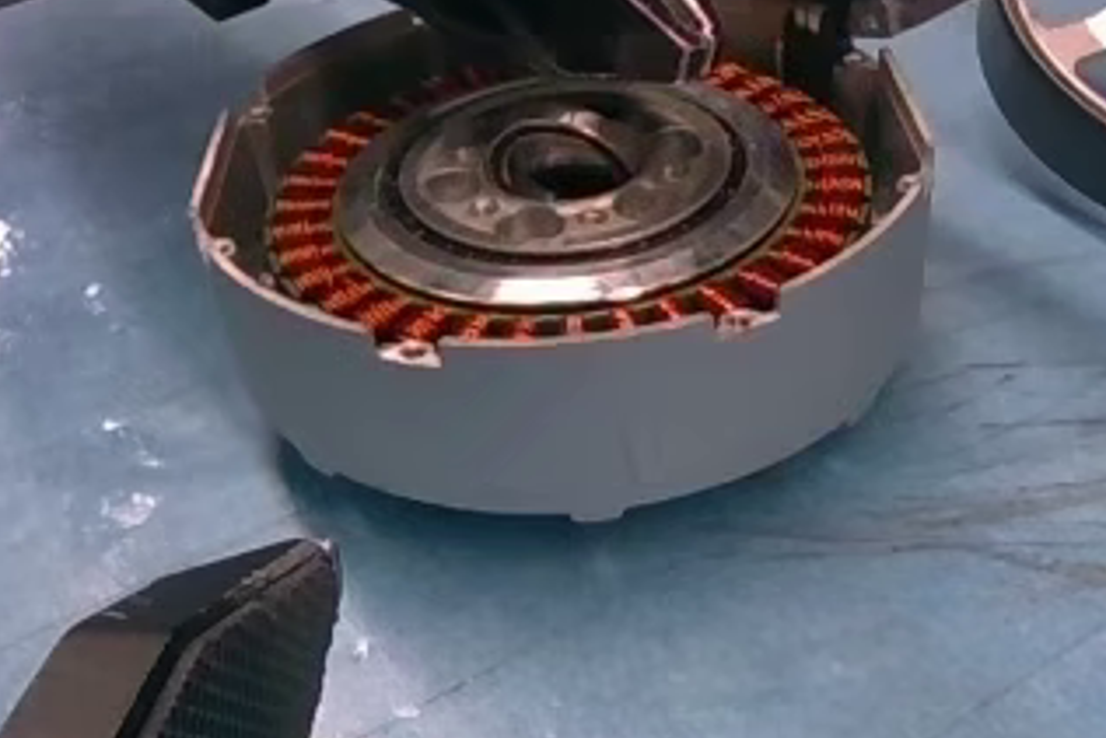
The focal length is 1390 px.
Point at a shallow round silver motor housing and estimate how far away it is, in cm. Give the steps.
Pixel: (523, 306)
Endpoints: (216, 288), (925, 236)
Span in the image = sqrt((925 - 216)^2 + (288 - 236)^2) = 711 px
Actual span: about 8.5 cm
Depth = focal length * actual span / span in the image = 1390 * 8.5 / 711 = 16.6 cm
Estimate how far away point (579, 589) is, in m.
0.166
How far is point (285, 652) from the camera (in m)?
0.093
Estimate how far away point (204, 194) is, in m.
0.174
